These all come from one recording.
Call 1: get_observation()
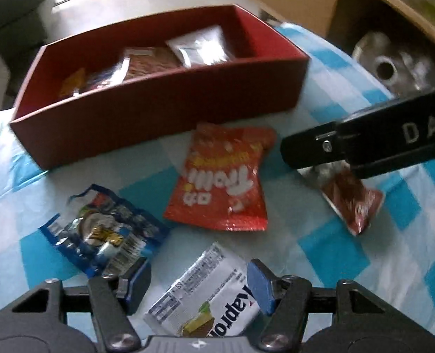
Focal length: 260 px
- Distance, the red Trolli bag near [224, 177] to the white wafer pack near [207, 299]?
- 93 mm
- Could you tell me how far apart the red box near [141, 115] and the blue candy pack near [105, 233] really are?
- 104 mm
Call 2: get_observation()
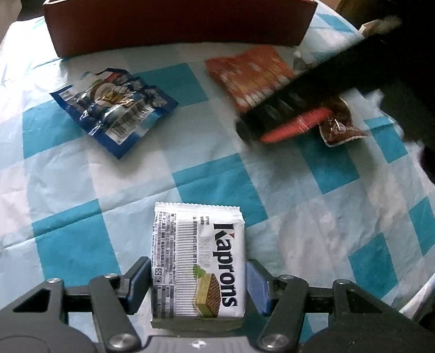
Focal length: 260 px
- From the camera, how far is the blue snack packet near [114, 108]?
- 183 mm
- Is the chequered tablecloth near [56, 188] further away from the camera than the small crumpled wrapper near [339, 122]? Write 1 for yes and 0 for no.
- 0
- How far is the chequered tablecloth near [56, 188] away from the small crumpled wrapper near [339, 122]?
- 250 mm
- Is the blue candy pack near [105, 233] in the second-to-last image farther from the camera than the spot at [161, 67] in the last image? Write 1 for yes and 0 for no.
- 0
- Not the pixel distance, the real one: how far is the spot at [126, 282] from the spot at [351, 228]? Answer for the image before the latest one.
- 180 mm
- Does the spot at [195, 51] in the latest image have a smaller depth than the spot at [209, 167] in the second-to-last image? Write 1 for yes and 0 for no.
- 0
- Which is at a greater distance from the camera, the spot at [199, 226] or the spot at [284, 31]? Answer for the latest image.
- the spot at [284, 31]
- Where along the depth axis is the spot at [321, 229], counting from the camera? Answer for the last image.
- 196 mm
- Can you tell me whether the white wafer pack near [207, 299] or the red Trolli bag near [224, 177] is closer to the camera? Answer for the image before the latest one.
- the white wafer pack
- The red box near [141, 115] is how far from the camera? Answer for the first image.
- 214 mm
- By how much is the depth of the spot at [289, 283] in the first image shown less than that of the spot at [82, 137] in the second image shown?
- 90 mm
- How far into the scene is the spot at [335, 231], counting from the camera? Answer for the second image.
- 196 mm
